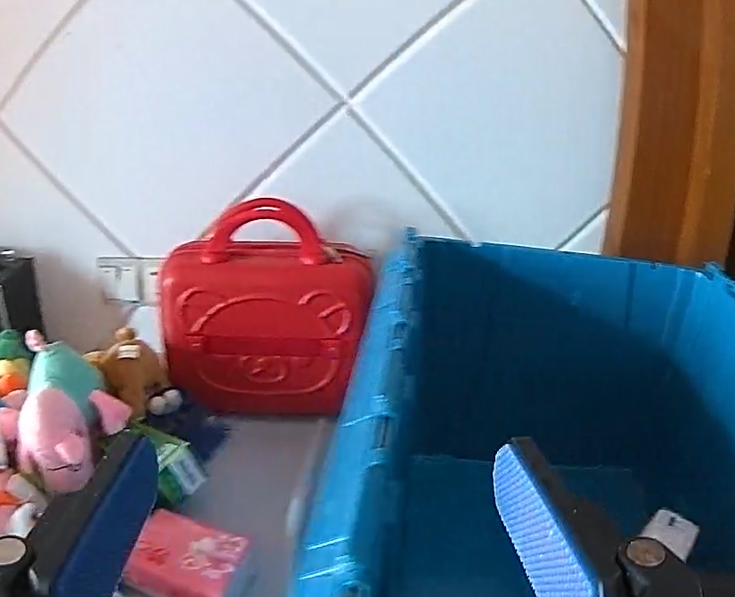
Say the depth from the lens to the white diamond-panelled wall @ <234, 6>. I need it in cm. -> 71.9 centimetres.
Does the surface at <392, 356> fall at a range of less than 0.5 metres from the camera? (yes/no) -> Yes.
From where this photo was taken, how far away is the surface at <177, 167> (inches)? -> 31.7 inches.
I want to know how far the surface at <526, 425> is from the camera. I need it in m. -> 0.682 metres.
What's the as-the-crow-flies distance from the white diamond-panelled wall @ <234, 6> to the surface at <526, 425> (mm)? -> 723 millimetres.
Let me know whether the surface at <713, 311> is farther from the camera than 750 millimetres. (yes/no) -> No.
